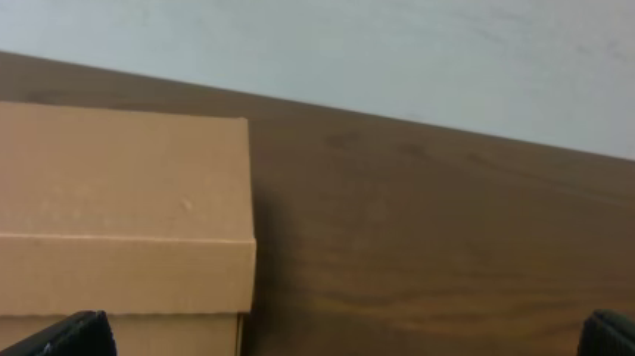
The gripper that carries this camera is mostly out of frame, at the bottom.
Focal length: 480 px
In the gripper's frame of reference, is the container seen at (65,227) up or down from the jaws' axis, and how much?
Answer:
Shift 34 mm down.
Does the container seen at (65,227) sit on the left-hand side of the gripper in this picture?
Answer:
yep
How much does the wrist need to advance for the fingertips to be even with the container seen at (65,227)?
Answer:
It's 101 mm.
